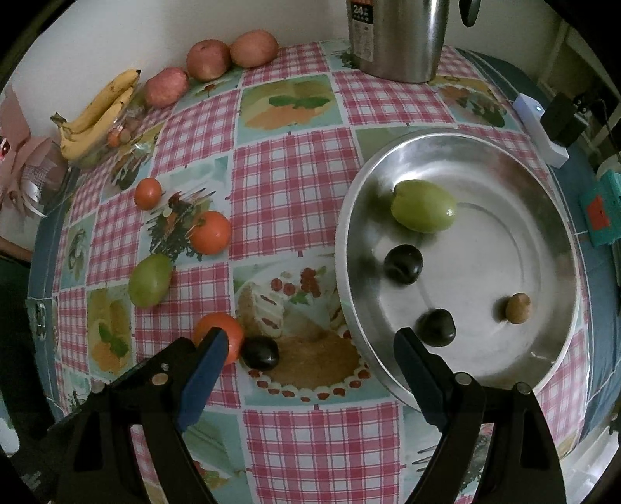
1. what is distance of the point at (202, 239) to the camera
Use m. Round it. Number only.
0.17
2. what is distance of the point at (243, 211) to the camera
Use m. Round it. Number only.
0.20
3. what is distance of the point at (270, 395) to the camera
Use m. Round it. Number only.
0.16
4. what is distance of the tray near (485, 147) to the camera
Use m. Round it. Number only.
0.15
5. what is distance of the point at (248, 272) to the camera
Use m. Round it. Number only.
0.19
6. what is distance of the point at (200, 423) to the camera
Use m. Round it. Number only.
0.16
